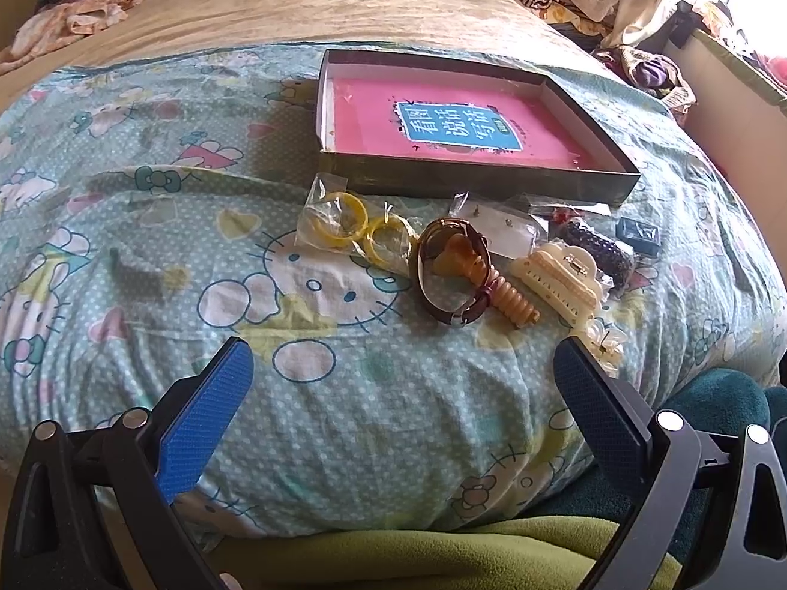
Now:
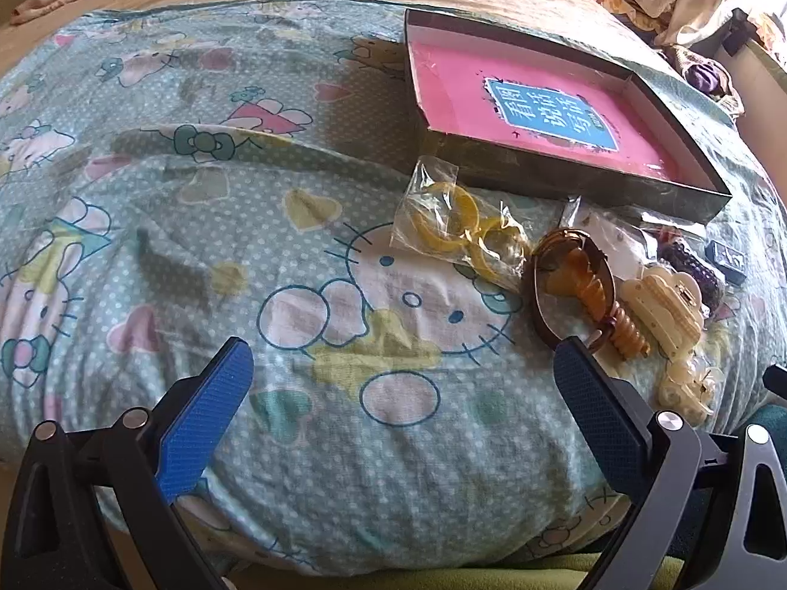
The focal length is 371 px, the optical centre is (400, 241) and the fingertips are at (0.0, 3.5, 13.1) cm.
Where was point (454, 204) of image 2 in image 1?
[344, 208]
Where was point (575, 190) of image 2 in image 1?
[468, 187]
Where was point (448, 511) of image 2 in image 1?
[353, 458]
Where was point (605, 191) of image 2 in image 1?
[499, 185]
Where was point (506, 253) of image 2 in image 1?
[392, 244]
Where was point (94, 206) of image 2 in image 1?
[76, 233]
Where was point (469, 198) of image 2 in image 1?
[358, 202]
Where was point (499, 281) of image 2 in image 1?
[388, 267]
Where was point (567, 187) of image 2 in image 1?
[460, 186]
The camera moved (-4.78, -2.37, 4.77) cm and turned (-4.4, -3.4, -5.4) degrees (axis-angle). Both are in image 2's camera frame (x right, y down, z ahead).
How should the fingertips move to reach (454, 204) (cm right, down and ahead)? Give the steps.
Same point in image 1: (344, 208)
Lens distortion: small
With the camera's turn undone = (344, 208) rotated by (4.4, 3.4, 5.4) degrees = (371, 175)
Disparity in x = 371 − 454 = -83 px
Pixels from centre = 371 − 400 = -29 px
Depth = (focal length × move right − pixels from centre × move ahead) ÷ disparity = (371 × (-4.78) − (-29) × 4.77) ÷ (-83) = (-1773.38 − (-138.33)) ÷ (-83) = -1635.05 ÷ (-83) = 19.7 cm
Right of the camera = (x − centre x) × depth ÷ focal length = (454 − 400) × 19.7 ÷ 371 = 2.9 cm
Down from the camera = (y − centre y) × depth ÷ focal length = (204 − 241) × 19.7 ÷ 371 = -2.0 cm
From the fingertips = (right, down, depth) − fingertips = (2.9, -2.0, 19.7) − (0.0, 3.5, 13.1) = (2.9, -5.5, 6.6) cm
If I closed now, would that point be between the fingertips? no
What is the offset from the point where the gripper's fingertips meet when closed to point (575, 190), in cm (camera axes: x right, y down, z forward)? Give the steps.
Same point in image 1: (468, 187)
Lens distortion: too large to triangulate
Depth by eye ≈ 22.7 cm
Right of the camera ≈ 11.7 cm
Down from the camera ≈ -3.4 cm
From the fingertips = (right, down, depth) − fingertips = (11.7, -3.4, 22.7) − (0.0, 3.5, 13.1) = (11.7, -6.9, 9.6) cm
If I closed now, would that point be between the fingertips? no
